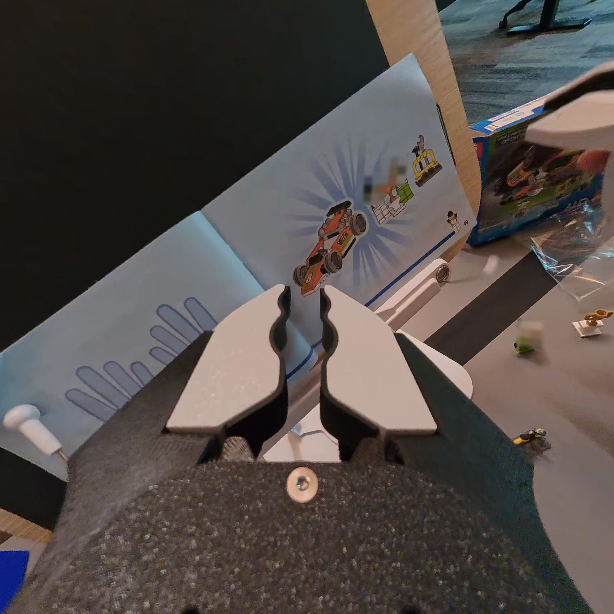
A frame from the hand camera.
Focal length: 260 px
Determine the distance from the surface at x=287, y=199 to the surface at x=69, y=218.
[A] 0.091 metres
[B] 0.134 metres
A

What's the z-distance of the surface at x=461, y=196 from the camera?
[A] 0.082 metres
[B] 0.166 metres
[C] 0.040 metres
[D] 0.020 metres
B

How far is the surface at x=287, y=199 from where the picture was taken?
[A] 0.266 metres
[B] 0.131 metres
B

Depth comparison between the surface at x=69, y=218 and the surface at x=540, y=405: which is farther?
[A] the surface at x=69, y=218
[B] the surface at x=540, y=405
B

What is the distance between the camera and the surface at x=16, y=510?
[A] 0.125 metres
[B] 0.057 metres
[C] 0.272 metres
A

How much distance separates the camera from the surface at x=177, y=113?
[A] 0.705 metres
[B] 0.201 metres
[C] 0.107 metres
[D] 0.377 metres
C

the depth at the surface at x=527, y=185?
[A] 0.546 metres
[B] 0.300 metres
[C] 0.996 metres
B

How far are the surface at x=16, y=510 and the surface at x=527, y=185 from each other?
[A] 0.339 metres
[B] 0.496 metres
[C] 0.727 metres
B

